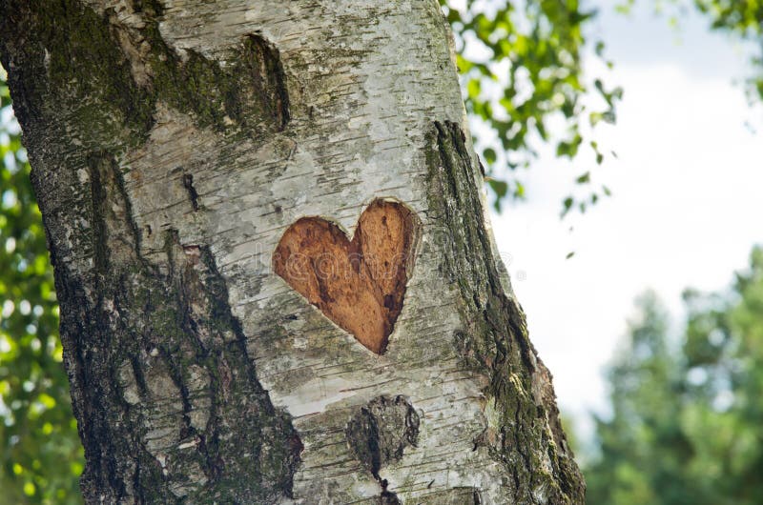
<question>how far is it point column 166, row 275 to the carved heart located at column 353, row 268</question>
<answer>16.6 centimeters</answer>
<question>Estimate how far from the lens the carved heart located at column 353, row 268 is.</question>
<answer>97.5 centimeters</answer>
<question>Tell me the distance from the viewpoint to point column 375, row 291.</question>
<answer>97.0 centimeters</answer>
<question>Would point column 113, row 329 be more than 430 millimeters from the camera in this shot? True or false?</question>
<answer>true</answer>
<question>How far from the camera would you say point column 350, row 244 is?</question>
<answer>96.5 centimeters</answer>
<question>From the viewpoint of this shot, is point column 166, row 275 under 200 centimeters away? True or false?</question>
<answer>true</answer>
